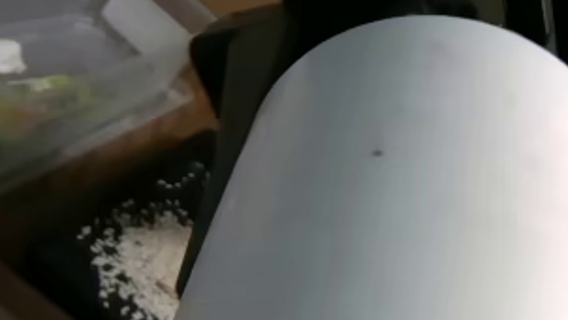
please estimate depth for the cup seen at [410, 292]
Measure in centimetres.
The depth is 6.3 centimetres.
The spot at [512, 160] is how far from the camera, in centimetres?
7.4 centimetres, roughly.
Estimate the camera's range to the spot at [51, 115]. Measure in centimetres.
Estimated at 54.1 centimetres.
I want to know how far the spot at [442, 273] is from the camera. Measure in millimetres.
64 millimetres or so.
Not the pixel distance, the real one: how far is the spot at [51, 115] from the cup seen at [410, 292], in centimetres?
I'd say 51.9 centimetres.
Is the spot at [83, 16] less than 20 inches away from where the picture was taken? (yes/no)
no
